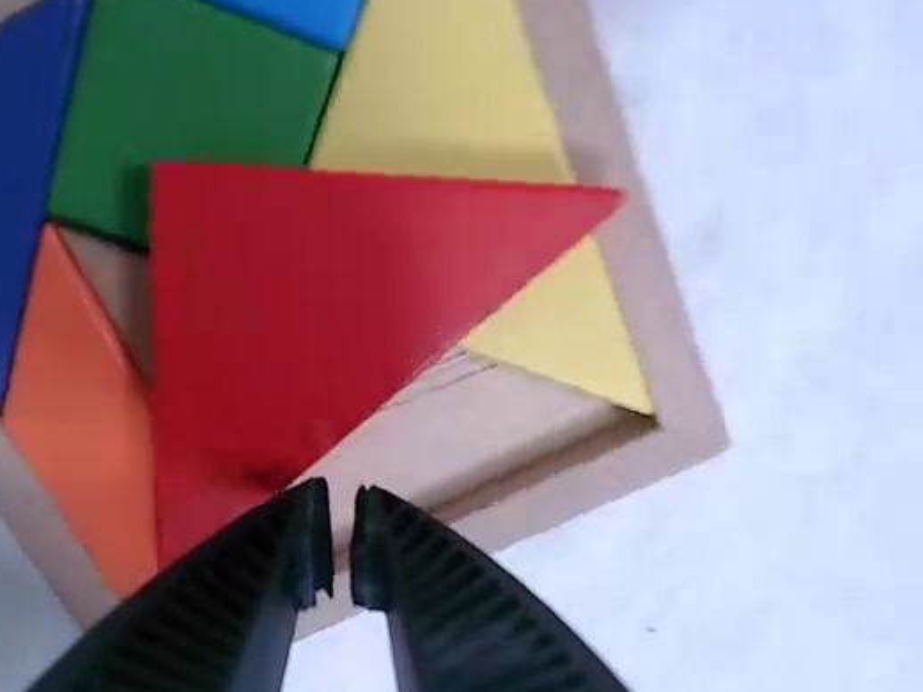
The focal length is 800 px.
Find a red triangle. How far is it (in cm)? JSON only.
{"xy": [310, 289], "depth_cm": 12.1}
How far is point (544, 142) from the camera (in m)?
0.120
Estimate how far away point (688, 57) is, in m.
0.123
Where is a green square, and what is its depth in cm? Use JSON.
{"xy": [185, 80], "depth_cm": 11.4}
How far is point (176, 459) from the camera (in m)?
0.132
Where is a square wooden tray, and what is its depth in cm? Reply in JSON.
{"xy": [504, 452], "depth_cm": 14.3}
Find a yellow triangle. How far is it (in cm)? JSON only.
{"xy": [436, 98], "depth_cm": 11.7}
